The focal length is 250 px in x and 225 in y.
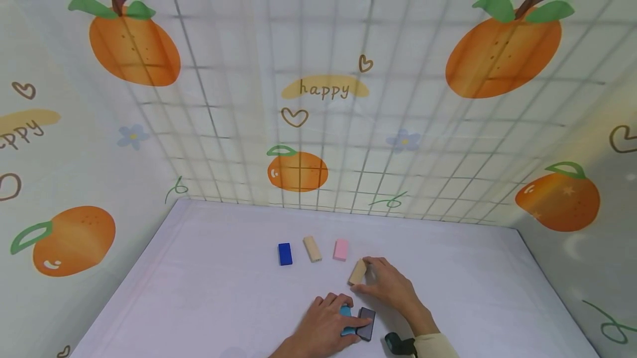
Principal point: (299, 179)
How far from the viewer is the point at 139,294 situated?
0.564 meters

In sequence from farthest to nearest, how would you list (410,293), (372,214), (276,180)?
(372,214) → (276,180) → (410,293)

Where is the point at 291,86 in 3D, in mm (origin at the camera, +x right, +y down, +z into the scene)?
(-15, -194, 462)

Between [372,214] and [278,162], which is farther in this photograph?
[372,214]

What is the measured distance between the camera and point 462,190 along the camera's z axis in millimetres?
619

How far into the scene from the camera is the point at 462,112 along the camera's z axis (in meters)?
0.455

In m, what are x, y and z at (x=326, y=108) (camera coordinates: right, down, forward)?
(0.053, -0.156, 0.489)

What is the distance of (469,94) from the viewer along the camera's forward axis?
1.412ft

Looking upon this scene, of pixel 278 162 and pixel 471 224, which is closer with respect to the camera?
pixel 278 162

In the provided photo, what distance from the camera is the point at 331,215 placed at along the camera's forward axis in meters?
0.748

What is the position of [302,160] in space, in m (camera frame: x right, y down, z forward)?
(0.006, -0.053, 0.601)

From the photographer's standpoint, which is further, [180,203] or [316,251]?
[180,203]

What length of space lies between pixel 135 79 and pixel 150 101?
5.3 cm

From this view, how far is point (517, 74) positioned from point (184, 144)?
27.16 inches

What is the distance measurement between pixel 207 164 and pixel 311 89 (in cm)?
37.1

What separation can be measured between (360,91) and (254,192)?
437mm

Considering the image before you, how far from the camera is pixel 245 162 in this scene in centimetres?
63.8

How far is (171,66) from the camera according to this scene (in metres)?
0.464

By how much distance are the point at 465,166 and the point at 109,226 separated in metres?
0.832

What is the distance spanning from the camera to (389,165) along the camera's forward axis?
1.888 feet

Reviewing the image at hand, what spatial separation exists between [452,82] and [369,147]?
196 millimetres

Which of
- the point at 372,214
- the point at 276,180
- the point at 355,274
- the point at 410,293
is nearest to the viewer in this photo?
the point at 410,293

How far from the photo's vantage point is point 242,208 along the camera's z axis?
0.769m
